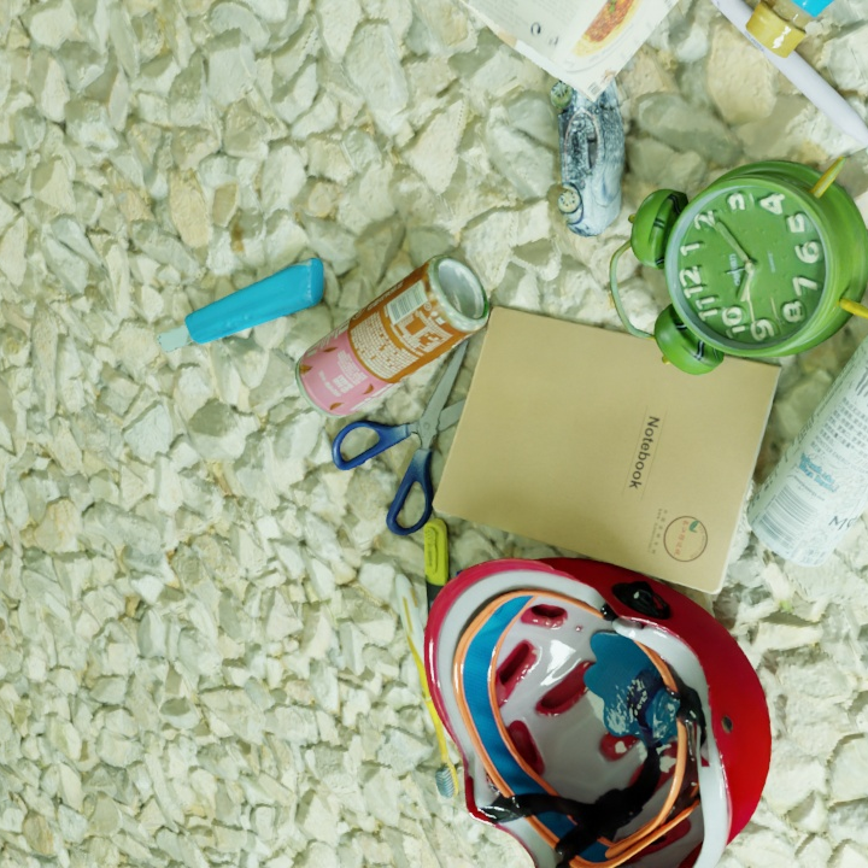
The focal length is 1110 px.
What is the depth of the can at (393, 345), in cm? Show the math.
Edges: (306, 395), (478, 277)
Physical size parallel to the image plane ≈ 14.6 cm
Apparent size = √((478 - 306)² + (395 - 277)²) = 209 px
Distance from the camera = focal length × physical size / apparent size = 1110 × 14.6 / 209 = 77.5 cm
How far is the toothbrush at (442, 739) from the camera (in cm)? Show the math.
Edges: (404, 583), (452, 796)
Physical size parallel to the image plane ≈ 17.2 cm
Apparent size = √((452 - 404)² + (796 - 583)²) = 218 px
Distance from the camera = focal length × physical size / apparent size = 1110 × 17.2 / 218 = 87.6 cm
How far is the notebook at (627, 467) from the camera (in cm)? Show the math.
Edges: (464, 403), (751, 483)
Physical size parallel to the image plane ≈ 19.3 cm
Apparent size = √((751 - 464)² + (483 - 403)²) = 298 px
Distance from the camera = focal length × physical size / apparent size = 1110 × 19.3 / 298 = 71.9 cm
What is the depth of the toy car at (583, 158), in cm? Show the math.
Edges: (571, 86), (581, 236)
Physical size parallel to the image plane ≈ 9.2 cm
Apparent size = √((581 - 571)² + (236 - 86)²) = 150 px
Distance from the camera = focal length × physical size / apparent size = 1110 × 9.2 / 150 = 68.1 cm
